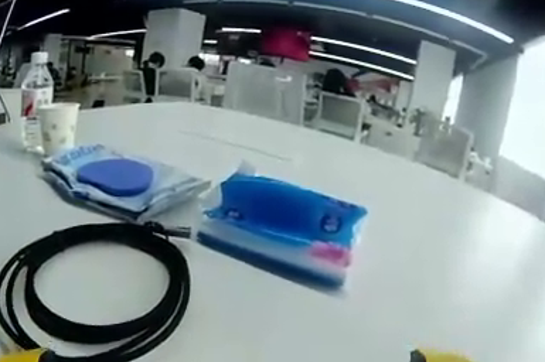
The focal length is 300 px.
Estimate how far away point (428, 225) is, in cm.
39.3
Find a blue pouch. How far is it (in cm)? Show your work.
Pixel: (286, 229)
Opposite edges: (217, 206), (352, 250)
Span in the image = √((352 − 217)² + (250 − 206)²) = 142 px
Physical span ≈ 12.4 cm
Distance = focal length × physical span ÷ span in the image = 300 × 12.4 ÷ 142 = 26.2 cm
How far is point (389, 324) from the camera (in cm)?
19.9
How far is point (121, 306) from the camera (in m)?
0.185
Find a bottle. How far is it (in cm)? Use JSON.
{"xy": [37, 89], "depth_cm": 39.8}
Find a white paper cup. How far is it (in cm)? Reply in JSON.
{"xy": [55, 116], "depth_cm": 39.0}
